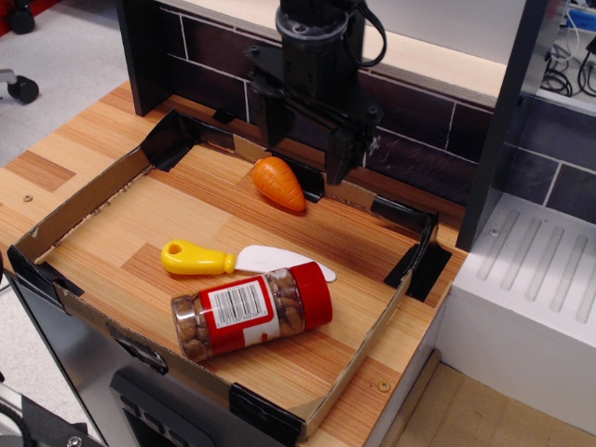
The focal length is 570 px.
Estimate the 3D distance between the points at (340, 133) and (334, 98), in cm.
2.1
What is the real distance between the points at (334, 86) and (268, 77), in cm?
4.9
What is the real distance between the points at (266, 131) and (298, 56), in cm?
8.0
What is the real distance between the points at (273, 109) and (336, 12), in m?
0.093
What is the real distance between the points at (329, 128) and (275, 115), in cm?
4.8
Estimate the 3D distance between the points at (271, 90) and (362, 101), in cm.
6.6
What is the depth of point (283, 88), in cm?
37.0
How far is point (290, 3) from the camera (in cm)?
29.7
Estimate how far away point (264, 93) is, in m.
0.367
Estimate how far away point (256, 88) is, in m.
0.366
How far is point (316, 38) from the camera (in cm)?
29.8
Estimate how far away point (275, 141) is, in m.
0.403
